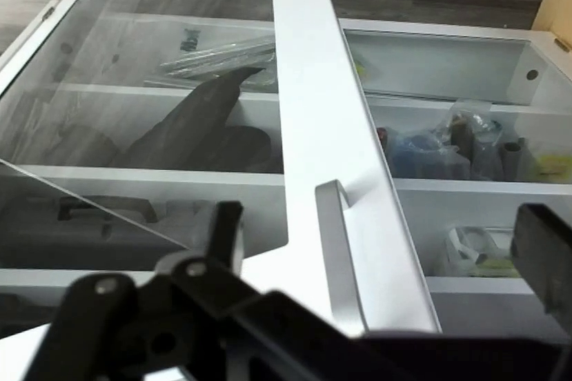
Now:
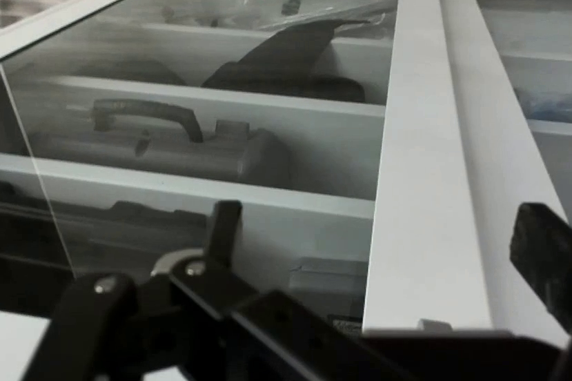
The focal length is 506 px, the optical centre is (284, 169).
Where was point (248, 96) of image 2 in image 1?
[188, 176]
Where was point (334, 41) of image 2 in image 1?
[241, 97]
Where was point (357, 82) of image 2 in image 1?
[262, 130]
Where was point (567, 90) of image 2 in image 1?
[420, 128]
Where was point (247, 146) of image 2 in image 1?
[196, 222]
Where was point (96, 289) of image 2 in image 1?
on the gripper
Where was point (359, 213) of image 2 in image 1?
hidden
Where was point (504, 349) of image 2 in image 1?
on the gripper
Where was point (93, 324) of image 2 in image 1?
on the gripper
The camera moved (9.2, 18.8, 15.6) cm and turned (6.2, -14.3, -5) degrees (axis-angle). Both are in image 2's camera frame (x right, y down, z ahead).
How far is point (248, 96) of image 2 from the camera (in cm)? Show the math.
Match in image 1: (188, 176)
Lens distortion: small
Without the rotation = (188, 176) rotated by (-6.2, 14.3, 5) degrees = (313, 228)
Shift in y = 228 - 96 = 132 px
Pixels from centre = 228 - 169 = 59 px
Depth = (focal length × move down - pixels from centre × move ahead) / shift = (506 × 18.8 - 59 × 15.6) / 132 = (9512.8 - 920.4) / 132 = 8592.4 / 132 = 65.1 cm
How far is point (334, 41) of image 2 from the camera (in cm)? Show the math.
Match in image 1: (241, 97)
Lens distortion: small
Without the rotation = (241, 97) rotated by (-6.2, 14.3, 5) degrees = (372, 154)
Shift in y = 154 - 41 = 113 px
Pixels from centre = 154 - 169 = -15 px
Depth = (focal length × move down - pixels from centre × move ahead) / shift = (506 × 18.8 - (-15) × 15.6) / 113 = (9512.8 - (-234)) / 113 = 9746.8 / 113 = 86.3 cm
